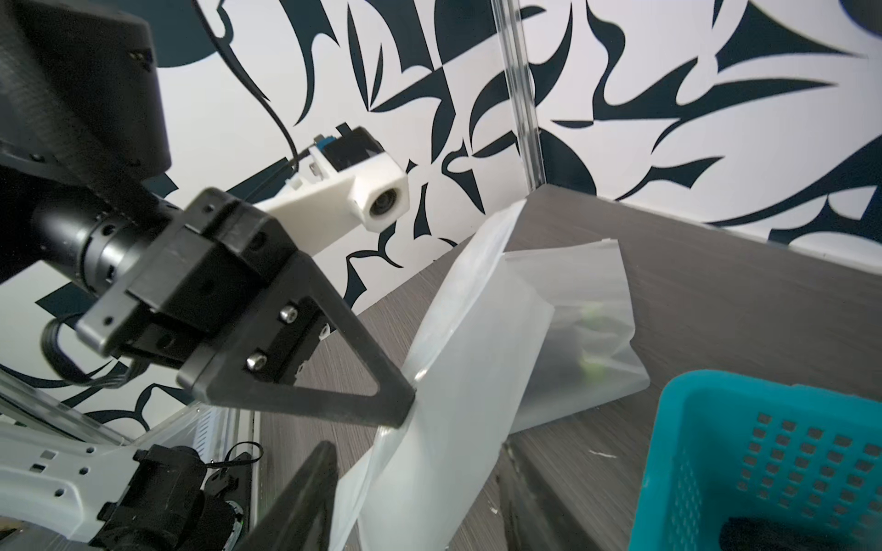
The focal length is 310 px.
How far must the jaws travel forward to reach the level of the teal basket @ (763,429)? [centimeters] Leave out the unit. 7.9
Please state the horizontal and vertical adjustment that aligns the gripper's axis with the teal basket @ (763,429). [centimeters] right: 22.1, down: 8.5
